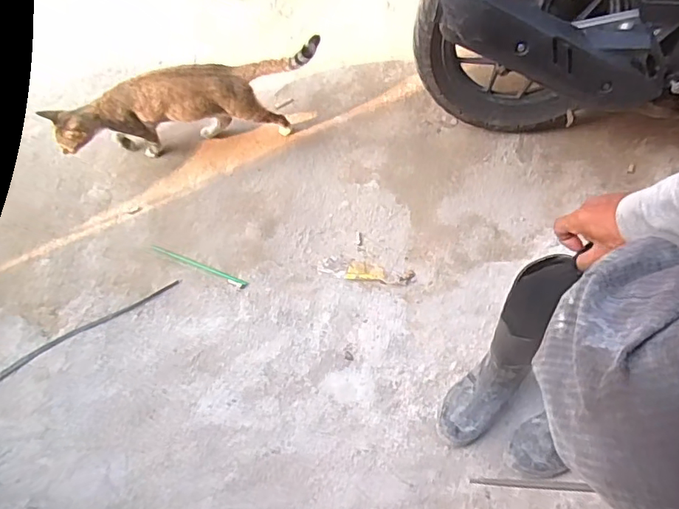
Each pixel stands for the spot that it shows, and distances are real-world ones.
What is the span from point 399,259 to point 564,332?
0.878 m

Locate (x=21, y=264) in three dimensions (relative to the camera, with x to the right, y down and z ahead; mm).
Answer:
(-795, 25, 1278)

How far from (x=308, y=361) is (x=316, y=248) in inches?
11.14

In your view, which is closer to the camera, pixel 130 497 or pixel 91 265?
pixel 130 497

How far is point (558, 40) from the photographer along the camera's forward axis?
3.013 feet

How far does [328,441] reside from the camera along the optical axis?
100.4cm

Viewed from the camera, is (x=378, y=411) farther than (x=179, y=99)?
No

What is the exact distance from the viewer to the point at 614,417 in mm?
242

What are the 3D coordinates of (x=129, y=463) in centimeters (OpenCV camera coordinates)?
(-41.6, 41.5, 101.2)

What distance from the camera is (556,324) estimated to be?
33.9 centimetres

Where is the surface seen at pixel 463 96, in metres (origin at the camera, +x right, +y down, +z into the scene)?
(0.304, -0.387, 1.249)

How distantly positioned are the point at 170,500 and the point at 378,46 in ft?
4.519

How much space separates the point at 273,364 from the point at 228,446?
18.6 centimetres

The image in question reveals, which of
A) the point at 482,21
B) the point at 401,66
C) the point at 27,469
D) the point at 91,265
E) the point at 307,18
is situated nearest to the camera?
the point at 482,21

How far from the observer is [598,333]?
29.1 cm

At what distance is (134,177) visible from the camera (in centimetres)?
135.1

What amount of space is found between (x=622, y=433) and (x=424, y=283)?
3.098ft

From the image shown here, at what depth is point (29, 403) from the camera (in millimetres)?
1097

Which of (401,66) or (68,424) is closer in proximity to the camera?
(68,424)

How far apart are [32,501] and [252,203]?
775 millimetres

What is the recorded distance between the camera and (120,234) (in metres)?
1.290

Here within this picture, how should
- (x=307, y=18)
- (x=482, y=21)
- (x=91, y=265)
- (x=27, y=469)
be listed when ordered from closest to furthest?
1. (x=482, y=21)
2. (x=27, y=469)
3. (x=91, y=265)
4. (x=307, y=18)

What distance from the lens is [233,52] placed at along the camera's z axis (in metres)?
1.538
